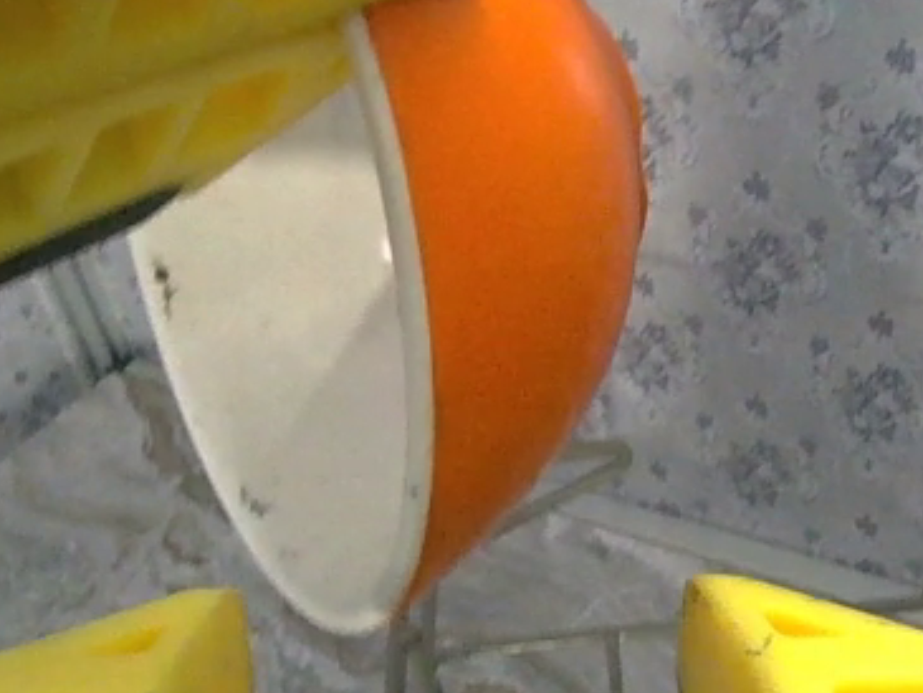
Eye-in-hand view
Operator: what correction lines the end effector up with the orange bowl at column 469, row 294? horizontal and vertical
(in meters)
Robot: 0.000 to the right, 0.031 up
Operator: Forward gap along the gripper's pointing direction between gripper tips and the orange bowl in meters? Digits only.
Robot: 0.010
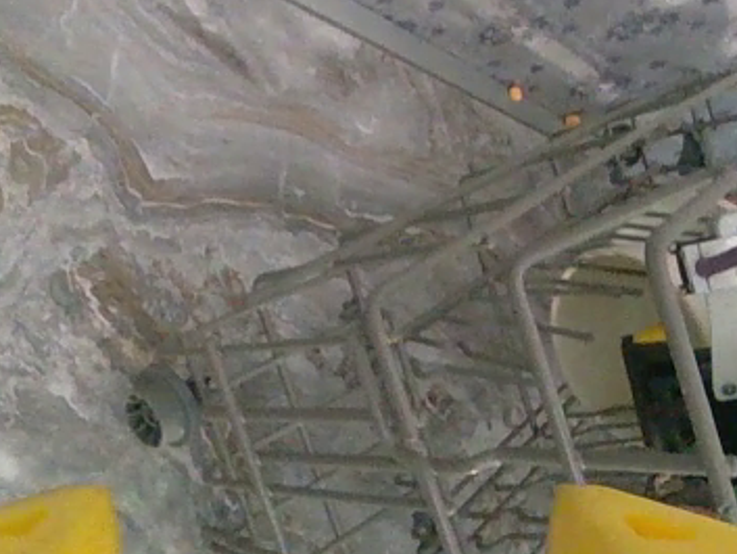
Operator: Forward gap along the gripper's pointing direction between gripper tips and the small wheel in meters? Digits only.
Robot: 0.190
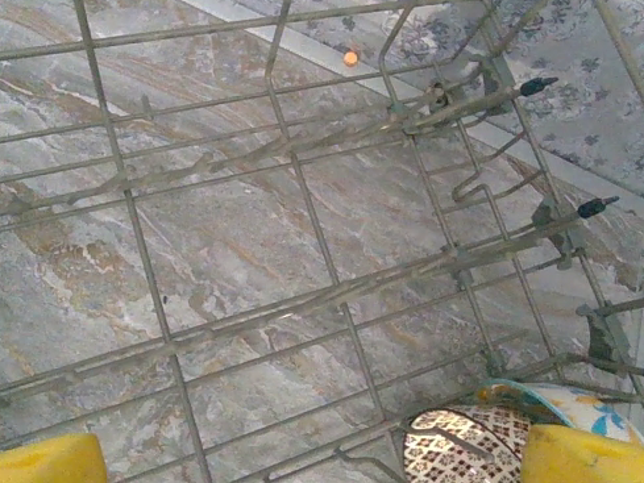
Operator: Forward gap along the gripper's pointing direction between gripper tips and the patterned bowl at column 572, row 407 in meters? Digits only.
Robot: 0.124
